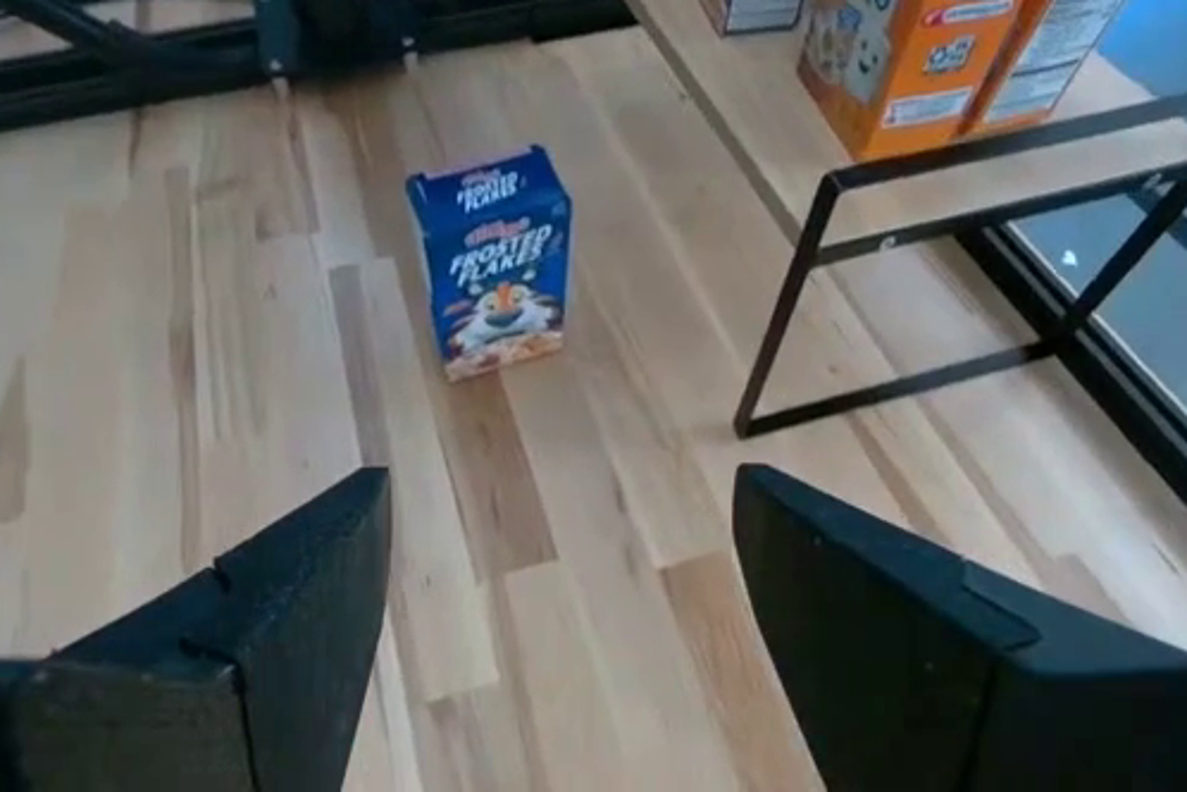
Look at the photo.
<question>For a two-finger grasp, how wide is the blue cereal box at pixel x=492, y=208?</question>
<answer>2.9 inches</answer>
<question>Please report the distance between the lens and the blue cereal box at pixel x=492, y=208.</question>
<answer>14.3 inches</answer>
